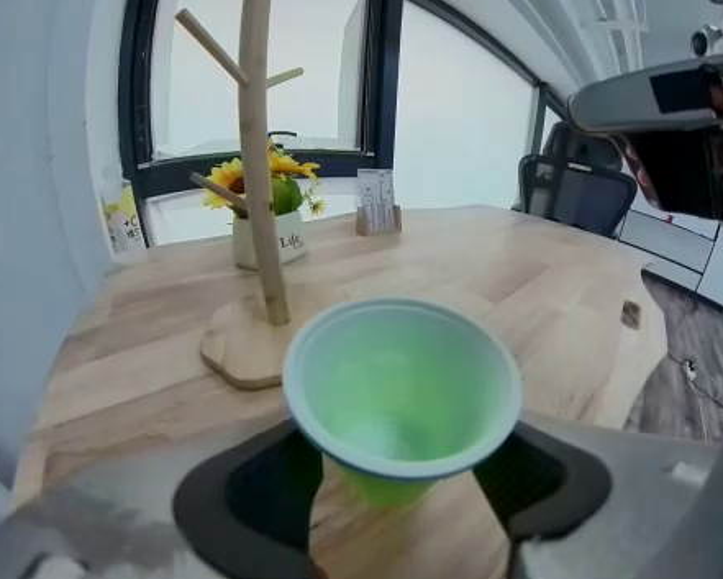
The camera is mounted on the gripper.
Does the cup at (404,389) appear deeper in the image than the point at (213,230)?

Nope

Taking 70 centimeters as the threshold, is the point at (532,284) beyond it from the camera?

Nope

